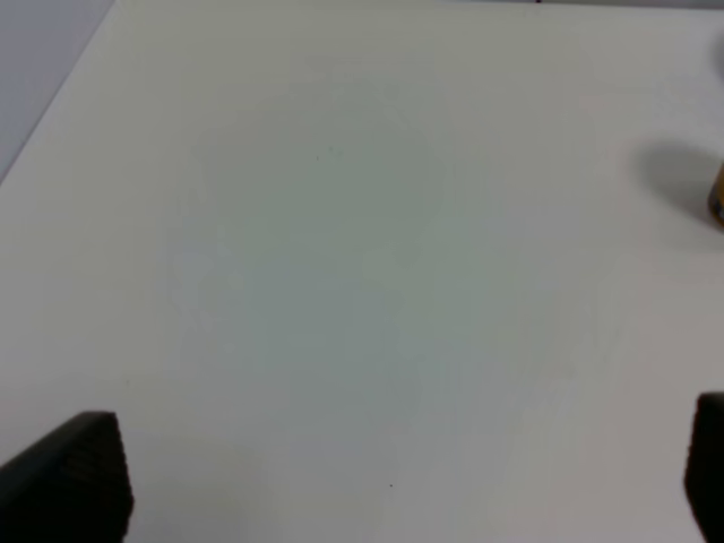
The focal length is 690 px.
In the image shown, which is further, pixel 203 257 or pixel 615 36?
pixel 615 36

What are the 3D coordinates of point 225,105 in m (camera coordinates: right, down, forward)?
(-0.106, -0.127, 0.542)

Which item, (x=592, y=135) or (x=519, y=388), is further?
(x=592, y=135)

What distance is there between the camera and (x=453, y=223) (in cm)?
45.5

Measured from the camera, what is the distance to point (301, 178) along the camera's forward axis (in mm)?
486

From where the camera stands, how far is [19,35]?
524 millimetres

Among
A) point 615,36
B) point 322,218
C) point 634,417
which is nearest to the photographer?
point 634,417

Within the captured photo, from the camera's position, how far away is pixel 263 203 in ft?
1.544

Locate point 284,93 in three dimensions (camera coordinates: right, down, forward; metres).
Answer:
(-0.061, -0.139, 0.551)

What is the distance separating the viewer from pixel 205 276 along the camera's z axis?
42.9 cm

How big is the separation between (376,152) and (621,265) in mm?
187

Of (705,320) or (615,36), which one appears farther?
(615,36)

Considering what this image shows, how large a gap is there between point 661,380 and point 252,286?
239mm

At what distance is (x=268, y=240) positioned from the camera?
1.468 feet

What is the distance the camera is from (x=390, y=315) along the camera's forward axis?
0.407 meters

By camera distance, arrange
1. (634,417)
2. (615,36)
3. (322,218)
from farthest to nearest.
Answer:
1. (615,36)
2. (322,218)
3. (634,417)

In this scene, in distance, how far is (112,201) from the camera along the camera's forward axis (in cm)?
47.3

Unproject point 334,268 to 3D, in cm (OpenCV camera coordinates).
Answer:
(-1.7, 0.1, 43.1)

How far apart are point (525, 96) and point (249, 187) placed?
229 mm

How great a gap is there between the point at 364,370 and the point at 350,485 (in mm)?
66

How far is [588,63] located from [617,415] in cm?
32.3

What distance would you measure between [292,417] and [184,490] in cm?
6.3

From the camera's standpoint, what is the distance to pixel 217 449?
0.354 m
